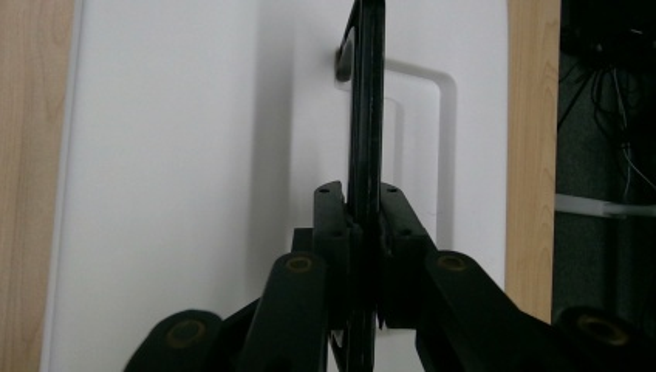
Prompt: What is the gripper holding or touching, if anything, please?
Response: A thin, flat black object

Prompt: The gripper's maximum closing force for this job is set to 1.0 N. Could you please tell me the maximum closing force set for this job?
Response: The maximum closing force is set to 1.0 N.

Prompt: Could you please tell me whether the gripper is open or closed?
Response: The gripper's fingers are nearly closed, with a thin object between them.

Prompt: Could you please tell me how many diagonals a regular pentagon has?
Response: A regular pentagon has five diagonals.

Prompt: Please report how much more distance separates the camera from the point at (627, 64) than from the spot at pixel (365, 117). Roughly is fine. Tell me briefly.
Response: The gap is 1197 millimetres.

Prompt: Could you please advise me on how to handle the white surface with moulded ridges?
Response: Please avoid pressing or scraping hard objects against it, so that it doesn't get scratched.

